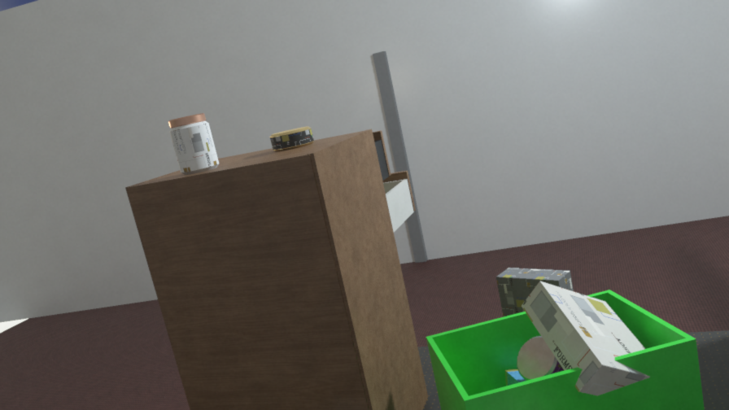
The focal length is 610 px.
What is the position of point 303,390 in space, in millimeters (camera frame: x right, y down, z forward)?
(-111, 341, 1114)

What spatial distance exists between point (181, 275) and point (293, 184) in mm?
308

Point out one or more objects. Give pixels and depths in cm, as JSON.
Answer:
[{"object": "jar", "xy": [193, 144], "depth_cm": 110.1}, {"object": "box", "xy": [584, 337], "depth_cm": 96.0}, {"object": "can", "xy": [291, 139], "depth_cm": 118.7}]

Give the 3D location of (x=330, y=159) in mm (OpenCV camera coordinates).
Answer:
(-59, -78, 1055)

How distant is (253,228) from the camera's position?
1063 millimetres

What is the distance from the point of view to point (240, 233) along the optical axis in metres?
1.075

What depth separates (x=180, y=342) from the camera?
118.2 centimetres

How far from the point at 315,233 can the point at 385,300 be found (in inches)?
10.46

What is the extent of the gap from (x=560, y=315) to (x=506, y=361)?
0.229m

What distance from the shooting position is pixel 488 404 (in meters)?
0.925

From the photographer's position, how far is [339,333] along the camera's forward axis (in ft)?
3.474

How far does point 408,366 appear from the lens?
129.0 centimetres

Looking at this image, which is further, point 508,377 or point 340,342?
point 508,377

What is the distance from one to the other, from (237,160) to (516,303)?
737mm

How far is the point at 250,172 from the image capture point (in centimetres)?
103.8

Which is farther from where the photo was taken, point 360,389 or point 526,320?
point 526,320

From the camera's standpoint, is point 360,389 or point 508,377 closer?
point 360,389

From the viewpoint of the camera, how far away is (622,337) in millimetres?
1033
